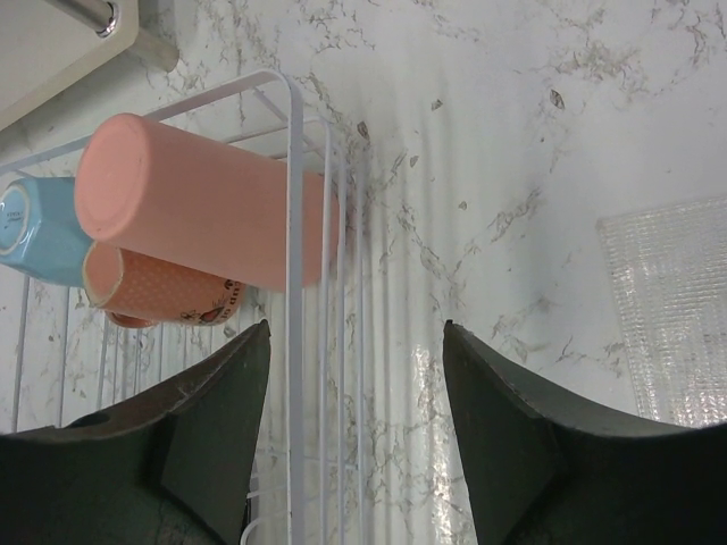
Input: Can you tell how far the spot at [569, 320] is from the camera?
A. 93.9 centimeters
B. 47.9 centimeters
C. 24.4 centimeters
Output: C
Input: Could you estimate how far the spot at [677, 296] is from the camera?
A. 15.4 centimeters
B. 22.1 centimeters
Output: B
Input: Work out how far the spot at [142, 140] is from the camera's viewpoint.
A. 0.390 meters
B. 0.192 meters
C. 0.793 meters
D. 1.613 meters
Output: B
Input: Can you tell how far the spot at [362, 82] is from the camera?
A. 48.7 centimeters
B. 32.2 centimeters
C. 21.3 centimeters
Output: B
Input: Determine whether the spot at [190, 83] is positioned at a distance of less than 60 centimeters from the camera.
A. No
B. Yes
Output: B
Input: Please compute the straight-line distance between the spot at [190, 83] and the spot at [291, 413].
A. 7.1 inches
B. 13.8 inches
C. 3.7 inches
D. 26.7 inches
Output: B
